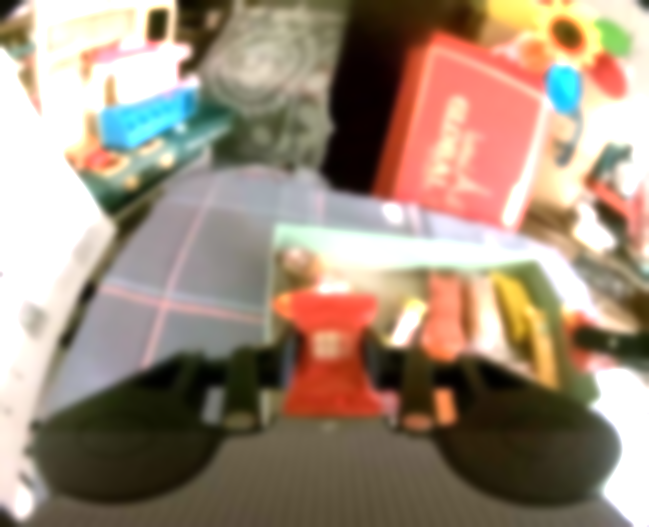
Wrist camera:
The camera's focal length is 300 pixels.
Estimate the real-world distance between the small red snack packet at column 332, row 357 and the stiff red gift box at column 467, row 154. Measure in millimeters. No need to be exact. 548 mm
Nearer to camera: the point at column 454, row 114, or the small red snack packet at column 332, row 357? the small red snack packet at column 332, row 357
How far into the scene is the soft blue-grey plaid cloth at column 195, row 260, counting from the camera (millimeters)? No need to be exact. 329 mm
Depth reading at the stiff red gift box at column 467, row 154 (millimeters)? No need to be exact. 525 mm
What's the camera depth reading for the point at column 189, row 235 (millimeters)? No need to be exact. 355 mm
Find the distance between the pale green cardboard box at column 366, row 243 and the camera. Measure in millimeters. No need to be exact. 333 mm
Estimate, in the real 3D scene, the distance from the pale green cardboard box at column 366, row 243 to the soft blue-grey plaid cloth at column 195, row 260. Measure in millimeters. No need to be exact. 197 mm
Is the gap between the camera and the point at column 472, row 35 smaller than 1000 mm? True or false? true
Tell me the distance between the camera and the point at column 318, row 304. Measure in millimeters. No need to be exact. 148 mm
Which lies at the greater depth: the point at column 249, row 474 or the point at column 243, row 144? the point at column 243, row 144
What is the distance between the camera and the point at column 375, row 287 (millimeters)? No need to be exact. 348 mm
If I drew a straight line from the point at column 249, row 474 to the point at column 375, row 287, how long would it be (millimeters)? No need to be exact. 312 mm
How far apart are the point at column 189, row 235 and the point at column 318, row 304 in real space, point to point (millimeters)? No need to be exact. 273 mm
